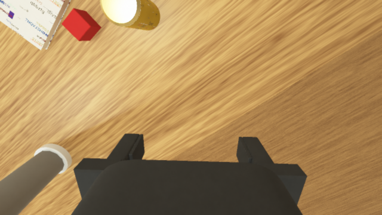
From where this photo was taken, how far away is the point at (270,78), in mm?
381 mm
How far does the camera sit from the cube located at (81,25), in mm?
318 mm
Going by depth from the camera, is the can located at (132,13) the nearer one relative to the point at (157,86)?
Yes
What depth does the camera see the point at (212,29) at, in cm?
34.8 cm
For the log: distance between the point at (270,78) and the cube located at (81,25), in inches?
15.5 in
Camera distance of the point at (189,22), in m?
0.345 m
